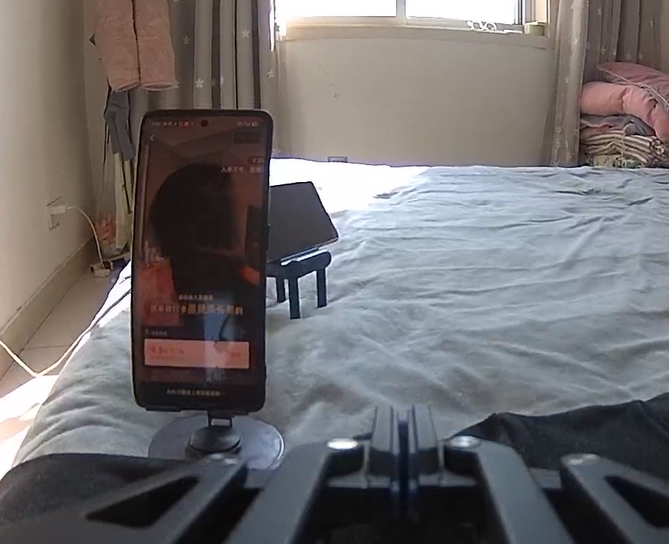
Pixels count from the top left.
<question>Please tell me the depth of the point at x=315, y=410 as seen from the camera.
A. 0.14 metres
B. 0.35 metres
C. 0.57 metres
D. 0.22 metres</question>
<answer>B.</answer>
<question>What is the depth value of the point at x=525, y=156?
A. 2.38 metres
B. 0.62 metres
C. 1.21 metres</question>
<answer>A.</answer>
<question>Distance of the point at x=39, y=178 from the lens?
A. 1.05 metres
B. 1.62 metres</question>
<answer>B.</answer>
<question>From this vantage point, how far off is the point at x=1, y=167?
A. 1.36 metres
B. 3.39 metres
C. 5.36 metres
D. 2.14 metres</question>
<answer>A.</answer>
